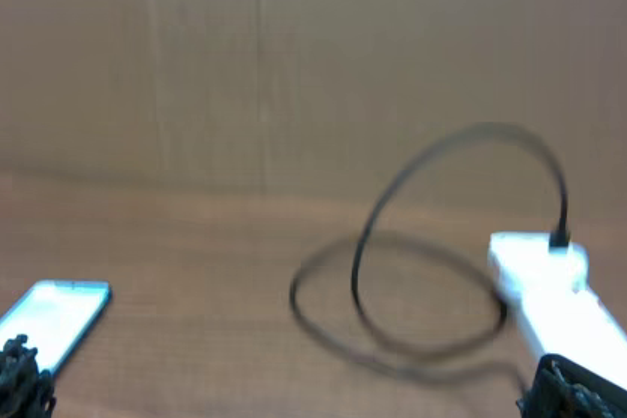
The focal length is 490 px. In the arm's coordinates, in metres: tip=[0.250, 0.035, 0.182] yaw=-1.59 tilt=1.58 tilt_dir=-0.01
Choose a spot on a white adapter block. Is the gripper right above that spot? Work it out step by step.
White adapter block: at (569, 328)
Going straight down, the gripper lands: below the image
Error right in the image: about 0.196 m
Error up in the image: about 0.215 m
Image right, in the arm's axes = (cos(yaw), sin(yaw)) = (cos(-1.59), sin(-1.59)) = (-0.019, -1.000)
Image up, in the arm's axes = (-sin(yaw), cos(yaw)) = (1.000, -0.019)
Move = error right * image right + error up * image up = 0.196 * (-0.019, -1.000) + 0.215 * (1.000, -0.019) = (0.211, -0.200) m
New position = tip + move = (0.250, 0.035) + (0.211, -0.200) = (0.461, -0.165) m
Length of the move = sqrt(0.211^2 + (-0.200)^2) = 0.291 m
Lined up (within 0.02 m)? 0.291 >= 0.02, so no
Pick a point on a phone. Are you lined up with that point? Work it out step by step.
Phone: at (51, 315)
Going straight down, the gripper lands: below the image
Error right in the image: about -0.208 m
Error up in the image: about 0.256 m
Image right, in the arm's axes = (cos(yaw), sin(yaw)) = (cos(-1.59), sin(-1.59)) = (-0.019, -1.000)
Image up, in the arm's axes = (-sin(yaw), cos(yaw)) = (1.000, -0.019)
Move = error right * image right + error up * image up = -0.208 * (-0.019, -1.000) + 0.256 * (1.000, -0.019) = (0.260, 0.203) m
New position = tip + move = (0.250, 0.035) + (0.260, 0.203) = (0.510, 0.238) m
Length of the move = sqrt(0.260^2 + 0.203^2) = 0.330 m
Lined up (within 0.02 m)? 0.330 >= 0.02, so no
